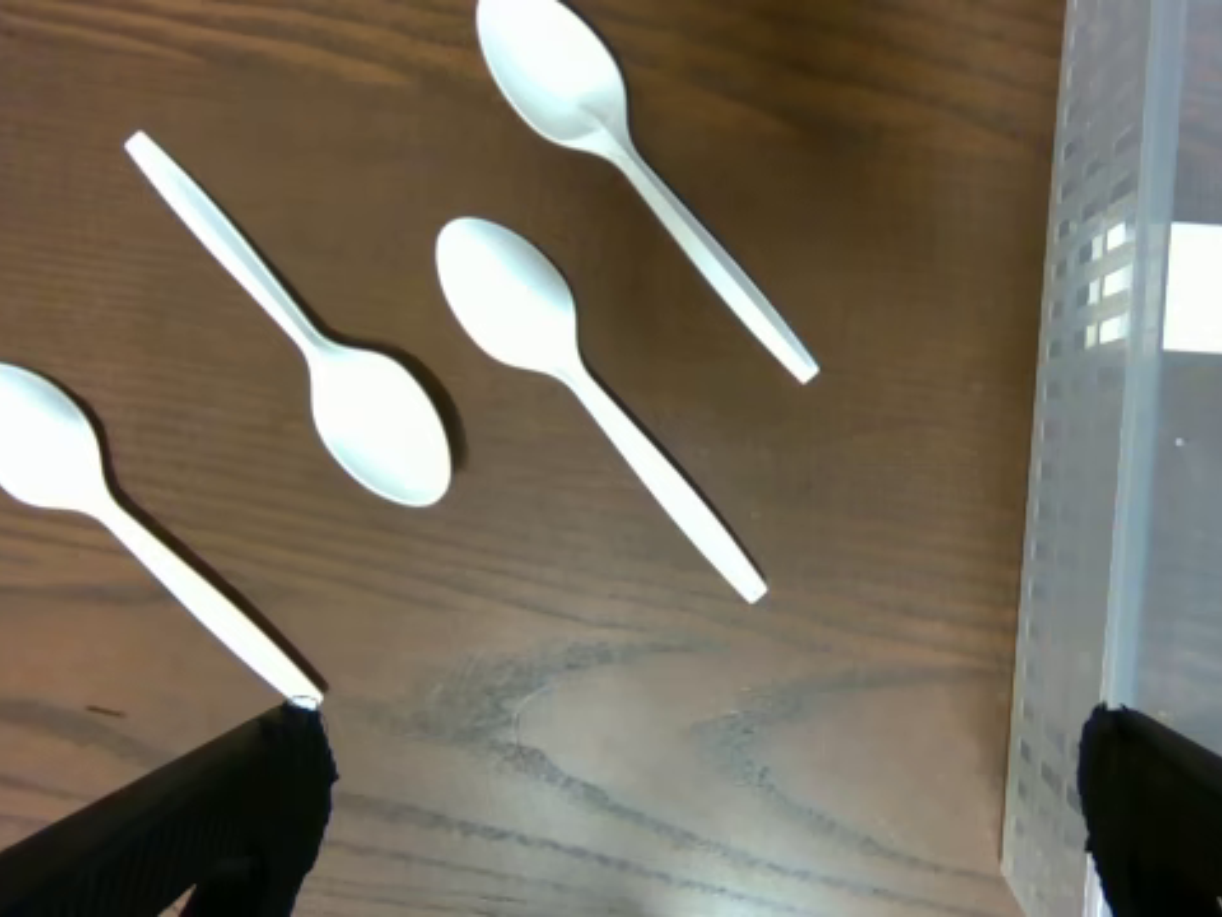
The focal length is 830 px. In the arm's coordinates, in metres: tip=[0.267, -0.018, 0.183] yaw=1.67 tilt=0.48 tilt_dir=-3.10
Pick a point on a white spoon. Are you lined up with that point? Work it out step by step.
White spoon: at (24, 424)
Where the gripper would land: (675, 567)
Error right in the image: about -0.226 m
Error up in the image: about 0.047 m
Image right, in the arm's axes = (cos(yaw), sin(yaw)) = (cos(1.67), sin(1.67)) = (-0.099, 0.995)
Image up, in the arm's axes = (-sin(yaw), cos(yaw)) = (-0.995, -0.099)
Move = error right * image right + error up * image up = -0.226 * (-0.099, 0.995) + 0.047 * (-0.995, -0.099) = (-0.024, -0.230) m
Goal = tip + move = (0.267, -0.018) + (-0.024, -0.230) = (0.243, -0.248) m
Distance to move = sqrt((-0.024)^2 + (-0.230)^2) = 0.231 m
Lined up (within 0.02 m)? 0.231 >= 0.02, so no
